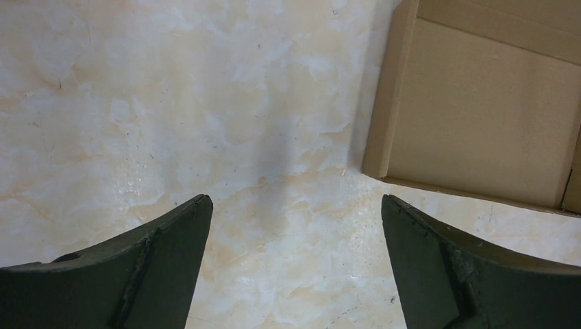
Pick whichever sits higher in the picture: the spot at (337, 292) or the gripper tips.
The gripper tips.
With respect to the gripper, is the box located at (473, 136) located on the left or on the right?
Right.
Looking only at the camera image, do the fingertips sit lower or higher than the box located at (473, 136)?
Lower.
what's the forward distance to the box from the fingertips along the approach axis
About 0.097 meters.
